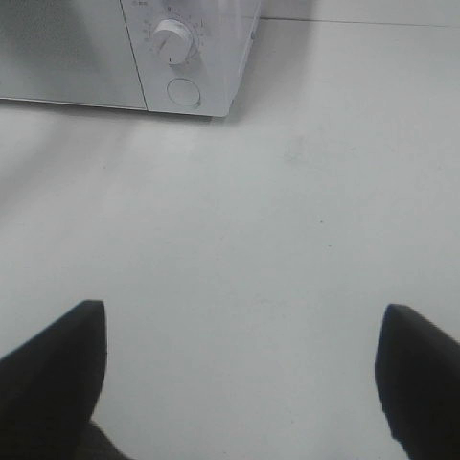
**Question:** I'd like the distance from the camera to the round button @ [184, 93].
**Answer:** The round button @ [184, 93] sits about 50.3 cm away.

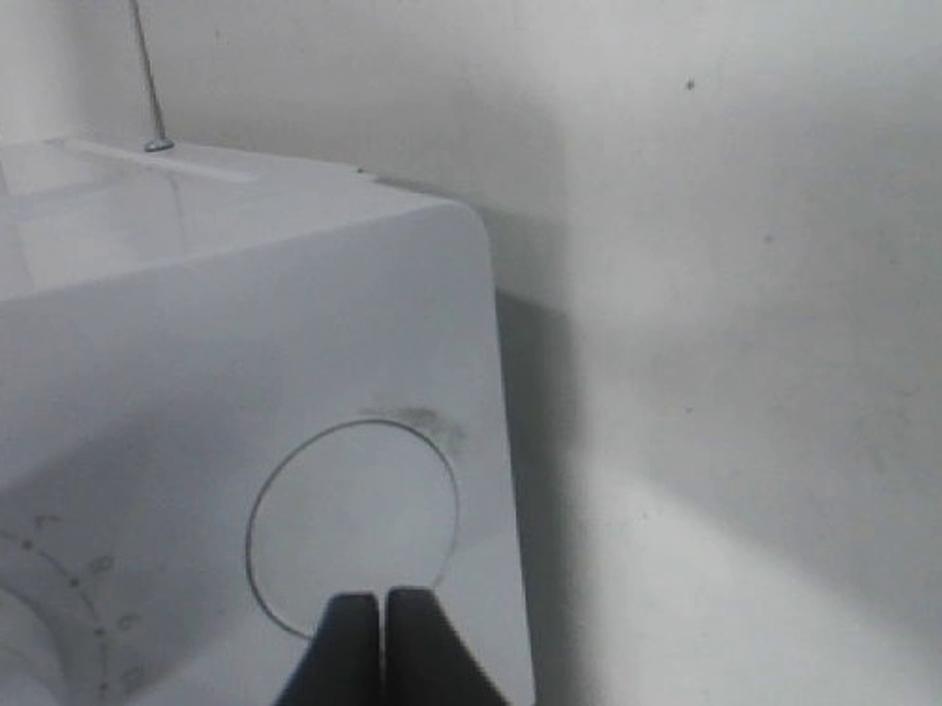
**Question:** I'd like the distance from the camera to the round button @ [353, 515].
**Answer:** The round button @ [353, 515] sits about 13.7 cm away.

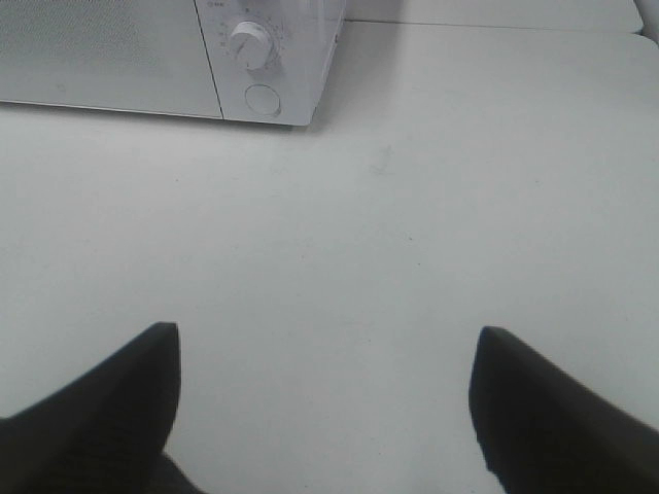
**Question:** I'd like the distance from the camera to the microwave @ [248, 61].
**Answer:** The microwave @ [248, 61] sits about 45.3 cm away.

